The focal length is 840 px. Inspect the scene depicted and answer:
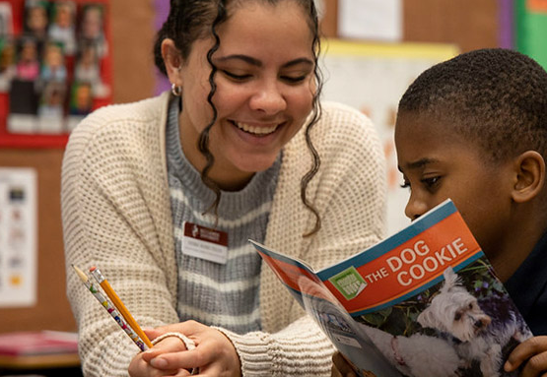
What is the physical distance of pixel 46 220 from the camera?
2314 mm

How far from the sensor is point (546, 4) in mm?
2893

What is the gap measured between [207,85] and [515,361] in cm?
64

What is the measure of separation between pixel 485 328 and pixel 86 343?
0.58m

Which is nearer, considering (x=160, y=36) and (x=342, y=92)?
(x=160, y=36)

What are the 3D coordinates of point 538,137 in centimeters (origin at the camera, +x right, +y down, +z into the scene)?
(33, -6, 105)

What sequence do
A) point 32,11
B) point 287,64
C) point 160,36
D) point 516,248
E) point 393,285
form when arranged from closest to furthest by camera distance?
point 393,285, point 516,248, point 287,64, point 160,36, point 32,11

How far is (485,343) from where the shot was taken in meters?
0.83

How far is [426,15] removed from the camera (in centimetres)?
278

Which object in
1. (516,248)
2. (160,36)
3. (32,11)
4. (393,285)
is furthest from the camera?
(32,11)

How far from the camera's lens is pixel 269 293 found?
1.36 metres

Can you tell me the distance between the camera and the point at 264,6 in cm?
124

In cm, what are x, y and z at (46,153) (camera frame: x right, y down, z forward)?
(-62, -10, 231)

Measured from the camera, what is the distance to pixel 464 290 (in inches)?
31.4

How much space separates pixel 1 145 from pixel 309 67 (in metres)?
1.25

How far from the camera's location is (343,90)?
2.67m

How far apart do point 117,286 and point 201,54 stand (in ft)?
1.21

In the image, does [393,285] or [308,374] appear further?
[308,374]

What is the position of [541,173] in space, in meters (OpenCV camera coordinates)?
(0.33, -0.02, 1.03)

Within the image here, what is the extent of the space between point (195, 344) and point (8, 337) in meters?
1.21

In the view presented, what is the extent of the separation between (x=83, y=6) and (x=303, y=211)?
4.11 ft

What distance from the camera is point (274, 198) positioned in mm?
1388

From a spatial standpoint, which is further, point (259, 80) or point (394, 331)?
point (259, 80)
